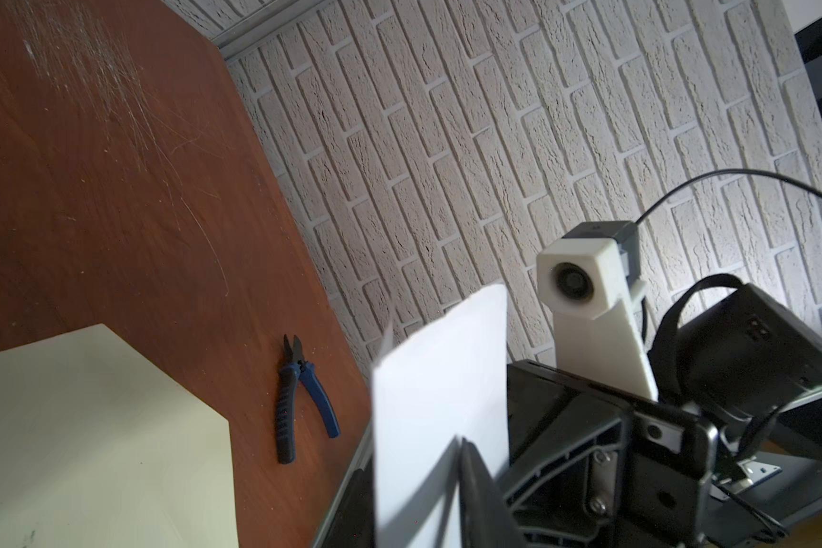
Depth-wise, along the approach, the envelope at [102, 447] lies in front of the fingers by 8.4 centimetres.
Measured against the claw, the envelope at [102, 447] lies left.
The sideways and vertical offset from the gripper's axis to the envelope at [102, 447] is 21.3 centimetres left and 10.3 centimetres down.
